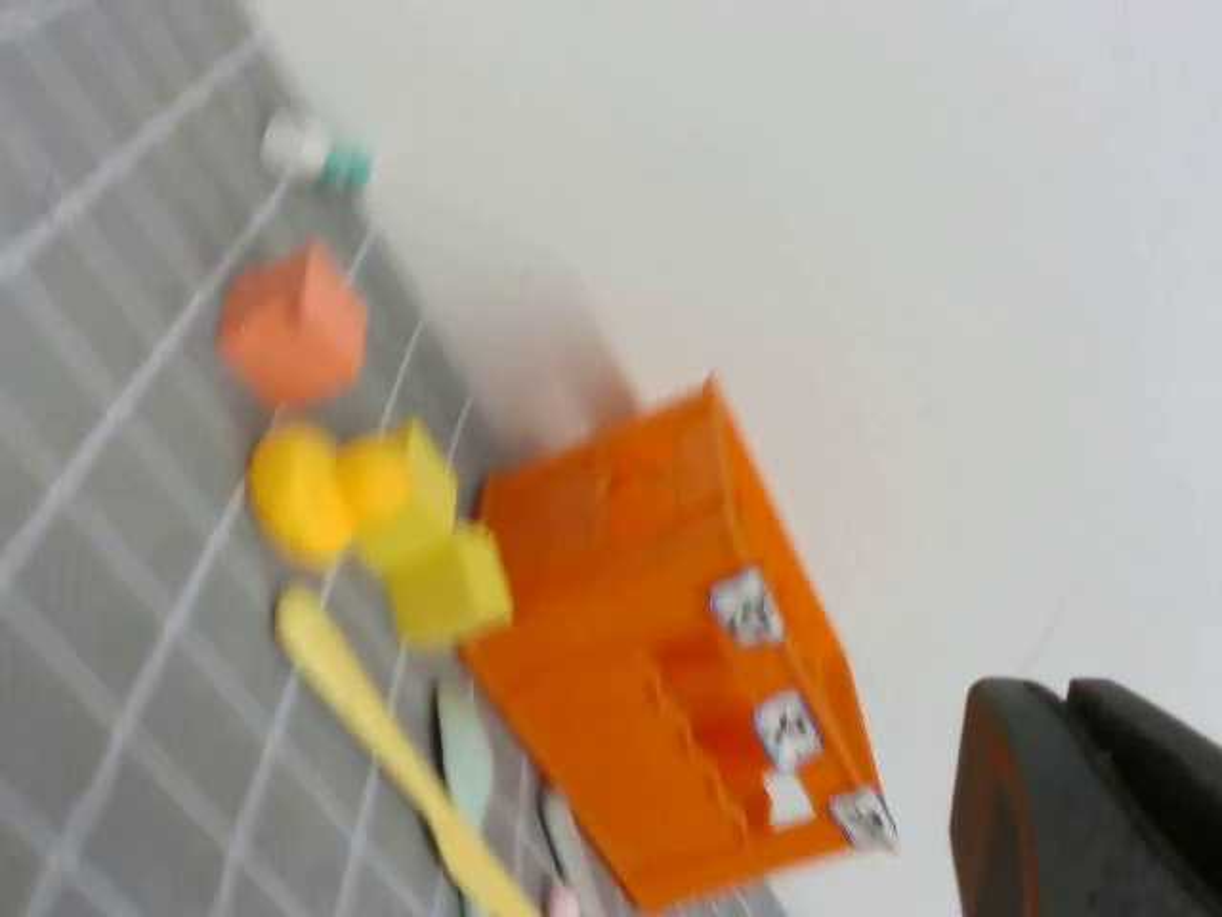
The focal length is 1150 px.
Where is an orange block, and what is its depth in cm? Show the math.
Position in the image: (294, 319)
Endpoints: (252, 271), (337, 394)
Apparent size = sqrt((337 - 252)^2 + (394 - 271)^2) = 150 px
True size ≈ 5.5 cm
Distance = focal length * true size / apparent size = 1150 * 5.5 / 150 = 42.2 cm
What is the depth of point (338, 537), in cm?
40.3
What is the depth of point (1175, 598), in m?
0.683
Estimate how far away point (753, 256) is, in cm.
58.9
